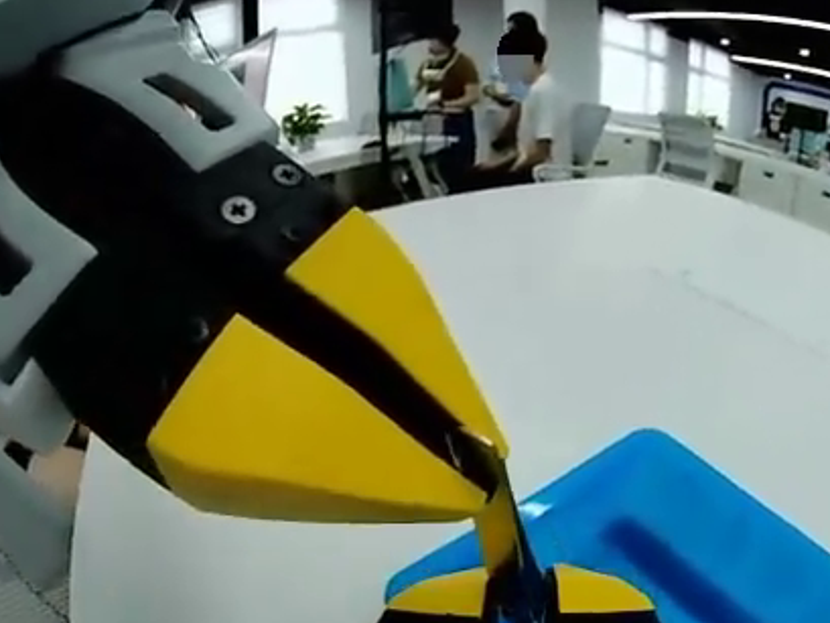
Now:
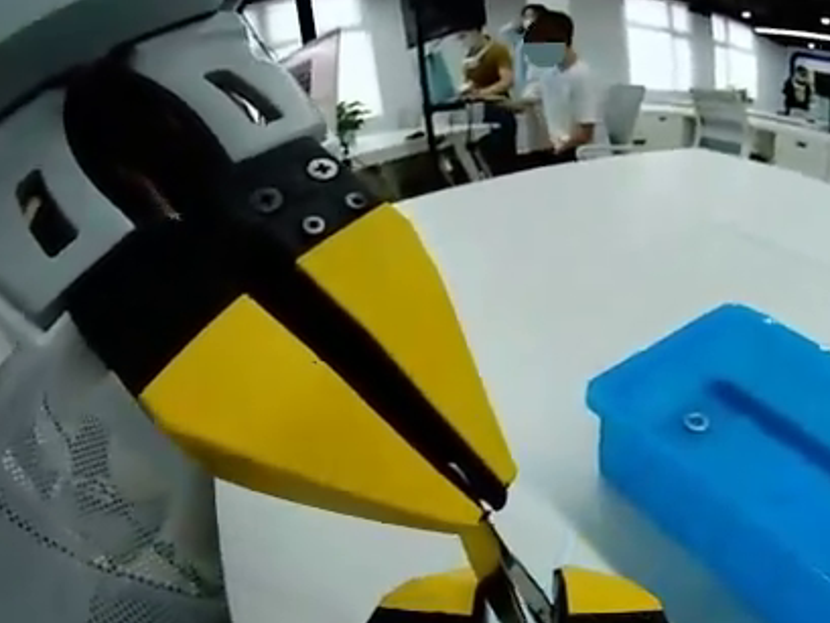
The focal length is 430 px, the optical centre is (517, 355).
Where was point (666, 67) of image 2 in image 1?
[638, 90]
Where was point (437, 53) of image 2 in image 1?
[398, 61]
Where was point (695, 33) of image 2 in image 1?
[670, 57]
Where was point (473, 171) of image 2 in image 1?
[426, 185]
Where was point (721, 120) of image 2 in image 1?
[687, 146]
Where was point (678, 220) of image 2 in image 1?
[618, 264]
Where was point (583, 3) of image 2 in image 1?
[560, 19]
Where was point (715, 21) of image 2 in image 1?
[692, 46]
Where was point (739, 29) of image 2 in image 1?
[716, 56]
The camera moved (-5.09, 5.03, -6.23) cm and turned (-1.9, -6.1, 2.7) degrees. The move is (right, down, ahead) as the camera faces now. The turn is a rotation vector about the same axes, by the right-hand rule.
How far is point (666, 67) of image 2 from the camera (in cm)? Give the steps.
In image 1: (638, 90)
Lens distortion: too large to triangulate
Estimated depth: about 387.9 cm
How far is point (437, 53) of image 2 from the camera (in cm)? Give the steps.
In image 1: (398, 61)
Lens distortion: too large to triangulate
Estimated depth: about 149.2 cm
